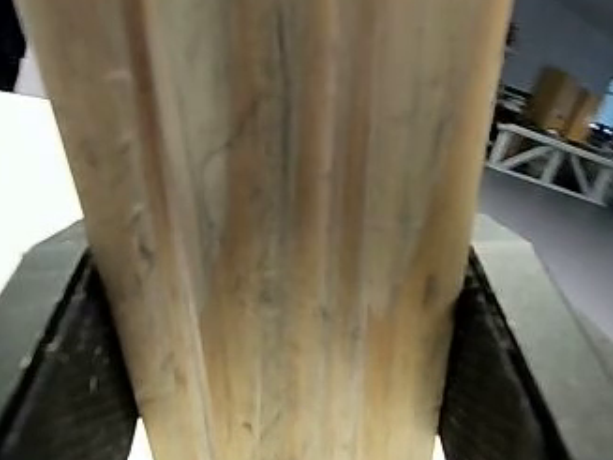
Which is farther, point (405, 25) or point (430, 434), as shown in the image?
point (430, 434)

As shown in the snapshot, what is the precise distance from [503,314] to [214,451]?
0.044 m

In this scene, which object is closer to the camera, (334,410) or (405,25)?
(405,25)

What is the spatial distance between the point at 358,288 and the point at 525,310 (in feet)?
0.059

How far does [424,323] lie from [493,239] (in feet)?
0.048

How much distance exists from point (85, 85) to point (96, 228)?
17mm

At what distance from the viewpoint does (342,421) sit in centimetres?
7.9

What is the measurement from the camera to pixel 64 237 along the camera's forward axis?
0.248ft

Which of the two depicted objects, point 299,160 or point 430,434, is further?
point 430,434

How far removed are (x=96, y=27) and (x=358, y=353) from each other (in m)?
0.049

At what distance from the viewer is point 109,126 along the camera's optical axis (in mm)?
58

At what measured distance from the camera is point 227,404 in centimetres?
7.7

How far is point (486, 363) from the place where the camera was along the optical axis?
6.6cm

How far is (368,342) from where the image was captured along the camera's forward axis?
0.072 meters

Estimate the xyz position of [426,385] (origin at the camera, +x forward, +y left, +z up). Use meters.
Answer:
(0.078, -0.016, -0.020)

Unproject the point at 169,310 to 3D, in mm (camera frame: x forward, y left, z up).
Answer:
(69, 17, -10)

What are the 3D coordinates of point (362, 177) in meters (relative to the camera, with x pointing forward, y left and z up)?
(0.062, -0.006, 0.006)

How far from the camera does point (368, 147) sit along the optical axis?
0.060 metres

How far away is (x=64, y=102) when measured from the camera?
0.189 feet

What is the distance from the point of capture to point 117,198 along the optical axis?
62 mm
